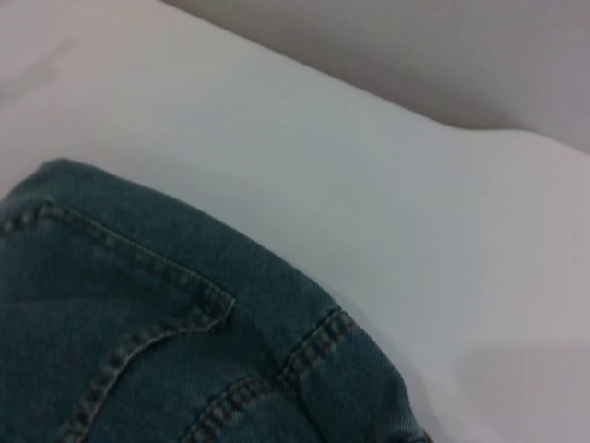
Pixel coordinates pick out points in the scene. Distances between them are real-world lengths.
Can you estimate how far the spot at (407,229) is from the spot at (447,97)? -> 111 mm
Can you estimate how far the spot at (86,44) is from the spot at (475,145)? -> 270 mm
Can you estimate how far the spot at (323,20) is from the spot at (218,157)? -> 123 mm
